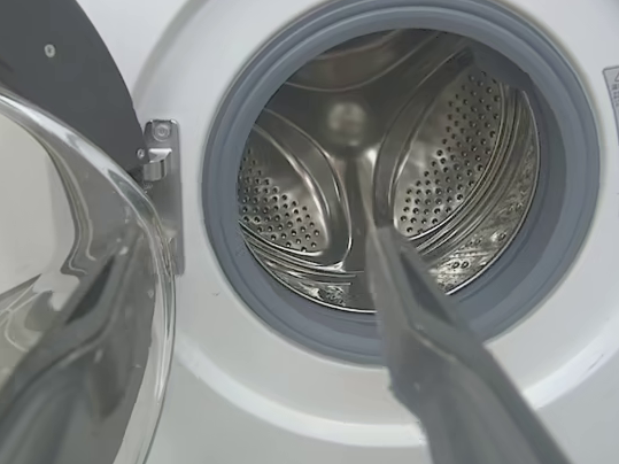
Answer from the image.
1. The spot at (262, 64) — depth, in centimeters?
45.1
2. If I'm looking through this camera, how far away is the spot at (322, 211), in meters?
0.890
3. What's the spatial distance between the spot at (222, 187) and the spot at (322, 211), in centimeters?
41.6
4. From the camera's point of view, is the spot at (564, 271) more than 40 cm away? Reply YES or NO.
YES
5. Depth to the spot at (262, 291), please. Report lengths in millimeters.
529
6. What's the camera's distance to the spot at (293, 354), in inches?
21.6
